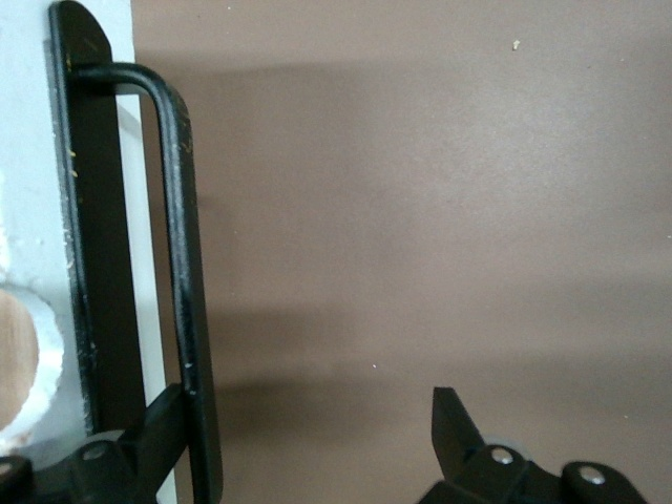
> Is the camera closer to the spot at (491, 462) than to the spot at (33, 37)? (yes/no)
Yes
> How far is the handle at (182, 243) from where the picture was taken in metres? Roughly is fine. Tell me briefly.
Approximately 0.14 metres.
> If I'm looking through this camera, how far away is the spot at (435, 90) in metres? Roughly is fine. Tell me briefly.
Maybe 0.28 metres.
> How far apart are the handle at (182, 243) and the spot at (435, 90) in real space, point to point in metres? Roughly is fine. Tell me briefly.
roughly 0.21 metres
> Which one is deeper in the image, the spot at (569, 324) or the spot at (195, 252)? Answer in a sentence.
The spot at (569, 324) sits farther back.
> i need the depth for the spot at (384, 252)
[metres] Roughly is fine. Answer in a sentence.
I'd say 0.29 metres.
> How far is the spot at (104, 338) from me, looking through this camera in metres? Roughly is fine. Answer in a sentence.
I'd say 0.14 metres.
